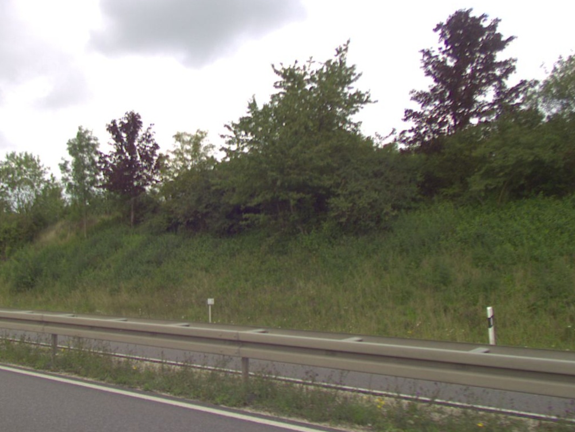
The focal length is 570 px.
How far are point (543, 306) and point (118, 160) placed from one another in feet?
85.7

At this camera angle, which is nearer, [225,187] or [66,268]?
[225,187]

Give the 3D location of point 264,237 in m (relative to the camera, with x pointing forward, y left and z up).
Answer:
(28.90, 1.22, -1.04)

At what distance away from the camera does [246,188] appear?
27.3 meters

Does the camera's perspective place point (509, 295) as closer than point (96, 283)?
Yes

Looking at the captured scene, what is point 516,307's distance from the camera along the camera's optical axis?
18.8 m

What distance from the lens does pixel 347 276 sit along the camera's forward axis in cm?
2339

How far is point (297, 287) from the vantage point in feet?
78.7

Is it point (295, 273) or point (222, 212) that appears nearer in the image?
point (295, 273)

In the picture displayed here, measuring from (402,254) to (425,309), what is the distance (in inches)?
144

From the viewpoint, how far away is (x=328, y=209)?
28.6 metres

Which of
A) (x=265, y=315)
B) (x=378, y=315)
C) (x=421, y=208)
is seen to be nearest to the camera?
(x=378, y=315)

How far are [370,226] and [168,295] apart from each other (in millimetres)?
9579

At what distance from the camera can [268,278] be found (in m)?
25.2

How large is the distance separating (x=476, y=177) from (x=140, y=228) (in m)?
20.9

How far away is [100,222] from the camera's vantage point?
130 feet

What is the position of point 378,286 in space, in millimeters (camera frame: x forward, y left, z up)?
(22157, -3298, -2557)

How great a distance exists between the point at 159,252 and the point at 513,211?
17688 mm

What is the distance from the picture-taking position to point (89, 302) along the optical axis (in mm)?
28473

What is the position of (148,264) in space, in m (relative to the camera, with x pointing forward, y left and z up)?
(30.58, 7.62, -2.52)

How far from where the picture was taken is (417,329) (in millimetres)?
19111

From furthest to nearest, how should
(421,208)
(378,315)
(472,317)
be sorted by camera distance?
(421,208), (378,315), (472,317)

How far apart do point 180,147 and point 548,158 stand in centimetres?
1966
